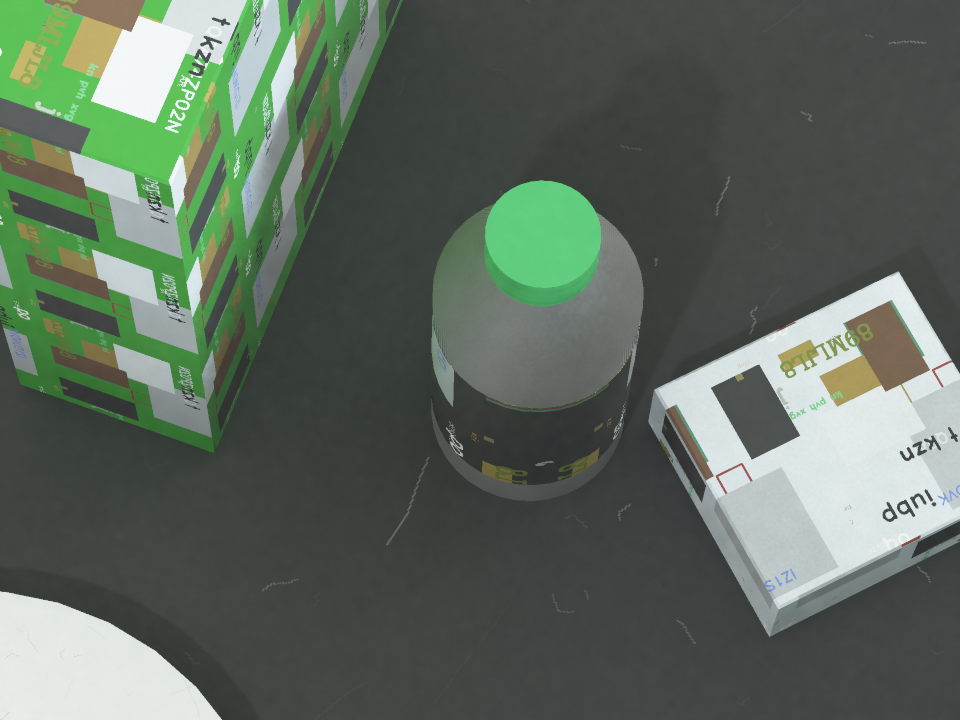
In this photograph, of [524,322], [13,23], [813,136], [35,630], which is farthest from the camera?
[813,136]

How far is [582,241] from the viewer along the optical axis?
920 mm

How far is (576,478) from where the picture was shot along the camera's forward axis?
3.374 ft

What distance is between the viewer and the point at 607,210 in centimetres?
106.9

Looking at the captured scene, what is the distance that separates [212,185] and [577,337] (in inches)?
4.24

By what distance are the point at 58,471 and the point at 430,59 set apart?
6.74 inches

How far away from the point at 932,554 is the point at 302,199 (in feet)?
0.688

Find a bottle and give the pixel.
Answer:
(533, 342)

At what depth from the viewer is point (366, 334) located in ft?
3.458

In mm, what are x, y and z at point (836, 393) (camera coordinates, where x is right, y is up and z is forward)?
(102, -10, 1019)

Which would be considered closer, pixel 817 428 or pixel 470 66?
pixel 817 428

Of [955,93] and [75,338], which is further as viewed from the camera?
[955,93]

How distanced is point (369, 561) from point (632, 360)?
10.6 centimetres

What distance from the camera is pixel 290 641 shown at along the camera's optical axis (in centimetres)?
102.1

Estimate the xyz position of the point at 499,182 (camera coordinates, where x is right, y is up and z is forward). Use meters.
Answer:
(0.006, 0.053, 1.072)

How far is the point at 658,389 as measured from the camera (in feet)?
3.341

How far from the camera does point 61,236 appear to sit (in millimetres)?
915

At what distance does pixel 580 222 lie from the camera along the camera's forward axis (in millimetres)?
922
